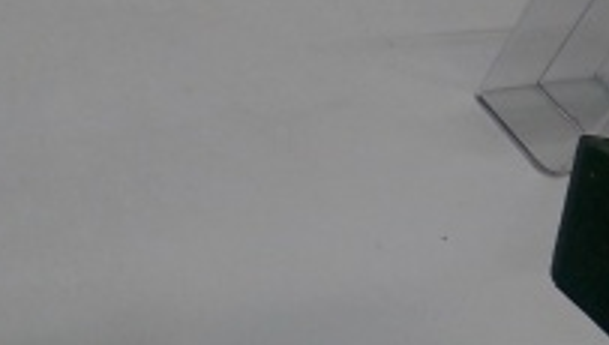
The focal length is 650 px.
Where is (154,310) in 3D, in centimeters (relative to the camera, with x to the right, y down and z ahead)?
(-4.9, 4.5, 20.9)

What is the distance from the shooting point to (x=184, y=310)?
0.697 ft

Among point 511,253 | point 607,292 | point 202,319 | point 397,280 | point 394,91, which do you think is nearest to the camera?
point 607,292

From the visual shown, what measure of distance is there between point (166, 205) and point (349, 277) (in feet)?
0.236

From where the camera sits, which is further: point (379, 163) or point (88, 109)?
point (379, 163)

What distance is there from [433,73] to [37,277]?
0.743 feet

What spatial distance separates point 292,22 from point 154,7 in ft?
0.242

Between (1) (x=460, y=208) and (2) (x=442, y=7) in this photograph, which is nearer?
(1) (x=460, y=208)

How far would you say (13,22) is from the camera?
0.289 metres

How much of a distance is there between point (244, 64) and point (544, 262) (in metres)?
0.155

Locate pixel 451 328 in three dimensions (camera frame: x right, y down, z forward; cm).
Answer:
(5.0, 5.4, 23.9)

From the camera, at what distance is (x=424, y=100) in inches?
12.96

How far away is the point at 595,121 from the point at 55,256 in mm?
223

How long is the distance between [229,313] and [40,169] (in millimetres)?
90

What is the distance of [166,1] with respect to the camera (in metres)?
0.332

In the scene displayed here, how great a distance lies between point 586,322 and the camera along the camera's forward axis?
25.8 centimetres

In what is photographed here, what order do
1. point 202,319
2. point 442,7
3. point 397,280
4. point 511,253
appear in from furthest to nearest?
1. point 442,7
2. point 511,253
3. point 397,280
4. point 202,319

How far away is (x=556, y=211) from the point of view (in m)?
0.297

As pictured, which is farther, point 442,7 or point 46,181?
point 442,7

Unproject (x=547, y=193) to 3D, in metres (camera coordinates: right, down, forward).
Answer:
(0.105, 0.009, 0.304)

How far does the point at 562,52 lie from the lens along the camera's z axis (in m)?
0.291

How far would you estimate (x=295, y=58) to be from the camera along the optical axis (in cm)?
32.6

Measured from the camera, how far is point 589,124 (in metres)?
0.290
